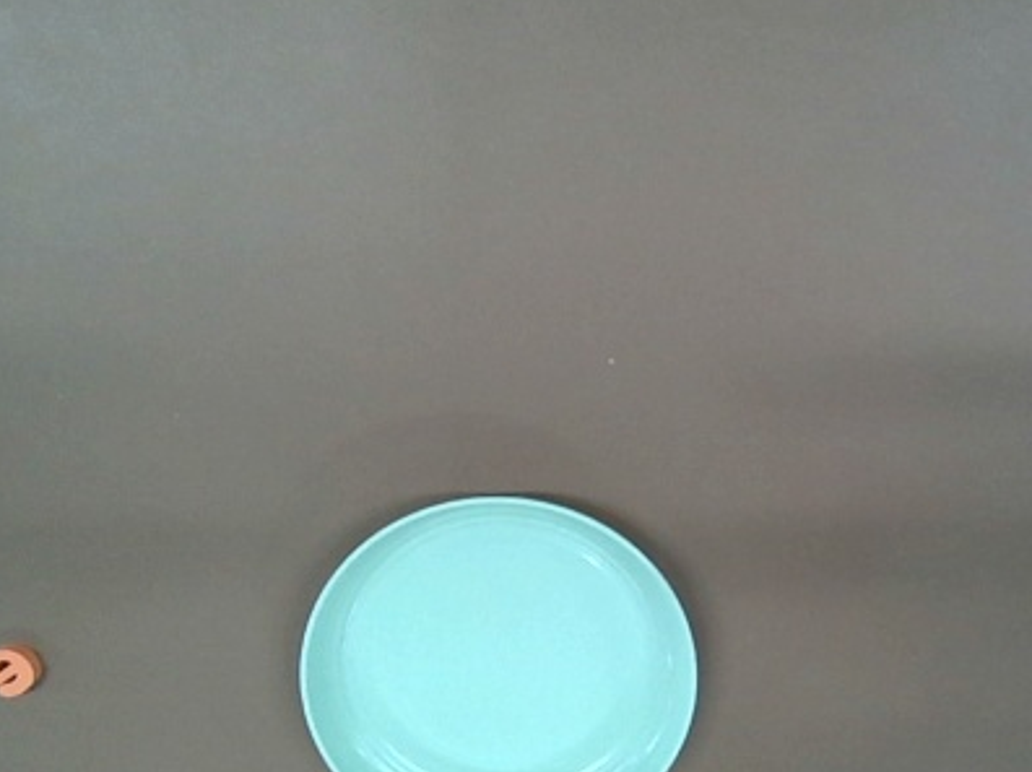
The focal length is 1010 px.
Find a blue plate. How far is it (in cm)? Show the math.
Position in the image: (495, 651)
Edges: (302, 674), (695, 674)
Size in the image = 695 - 302 = 393 px
Physical size ≈ 19.6 cm
Depth = focal length · physical size / size in the image = 1010 · 19.6 / 393 = 50.4 cm
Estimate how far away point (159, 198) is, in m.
0.457
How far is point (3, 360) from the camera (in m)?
0.475
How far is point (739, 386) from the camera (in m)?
0.492
